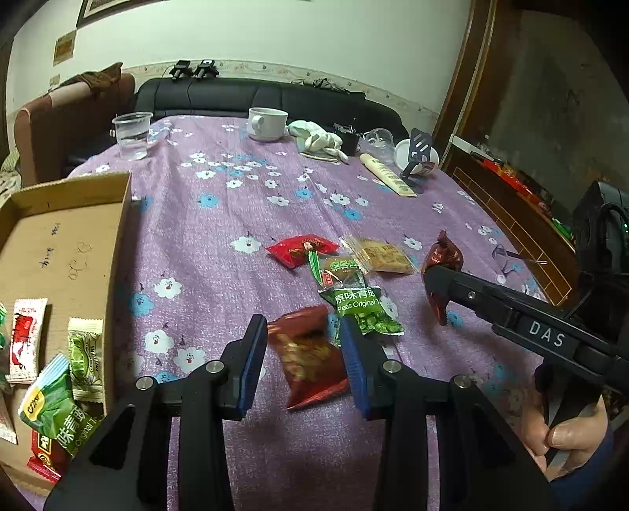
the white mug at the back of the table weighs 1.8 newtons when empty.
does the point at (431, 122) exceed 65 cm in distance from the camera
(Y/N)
Y

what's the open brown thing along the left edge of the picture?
a cardboard box

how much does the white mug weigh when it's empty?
1.8 newtons

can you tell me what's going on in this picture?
black grippers reach over a table with a purple flowered tablecloth, where snack packets are scattered about and more sit in a cardboard box, with a cup, a glass and some gloves further back.

